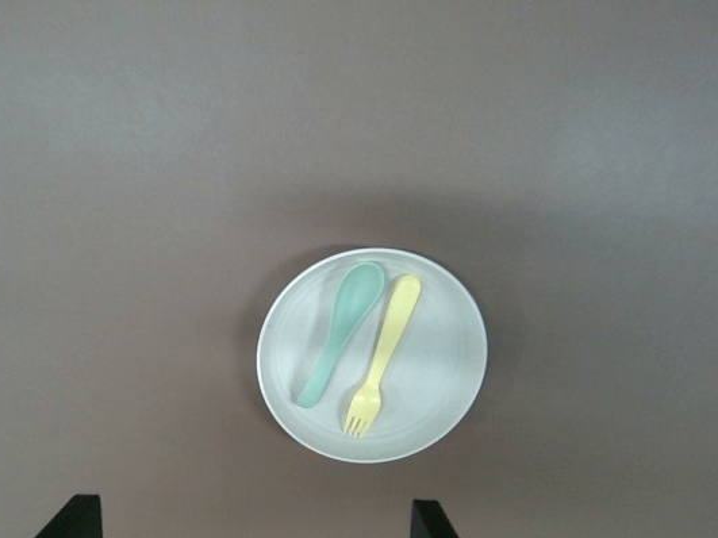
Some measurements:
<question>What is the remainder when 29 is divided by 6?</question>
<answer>Five</answer>
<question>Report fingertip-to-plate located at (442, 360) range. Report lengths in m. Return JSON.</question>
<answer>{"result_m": 0.349}</answer>
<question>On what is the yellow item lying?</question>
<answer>On a round white plate</answer>
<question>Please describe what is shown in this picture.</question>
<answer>A mint-green spoon and a pale yellow fork lie on a round white plate, with two dark gripper tips visible at the bottom edge.</answer>
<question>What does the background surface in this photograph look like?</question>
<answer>Plain, smooth and greyish-brown</answer>
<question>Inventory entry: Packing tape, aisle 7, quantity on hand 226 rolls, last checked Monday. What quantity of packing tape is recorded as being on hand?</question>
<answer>The recorded quantity is 226 rolls.</answer>
